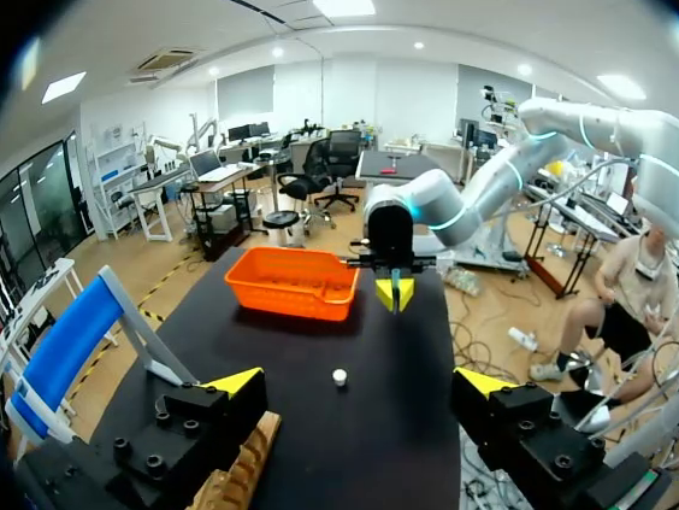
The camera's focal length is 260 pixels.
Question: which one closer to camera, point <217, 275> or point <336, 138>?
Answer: point <217, 275>

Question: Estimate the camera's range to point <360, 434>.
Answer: 0.33 m

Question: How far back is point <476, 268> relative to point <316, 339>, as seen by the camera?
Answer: 1.52 m

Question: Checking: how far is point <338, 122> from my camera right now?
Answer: 4.66 m

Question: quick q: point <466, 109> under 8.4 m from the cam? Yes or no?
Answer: yes

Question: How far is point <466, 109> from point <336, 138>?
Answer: 2.93 m

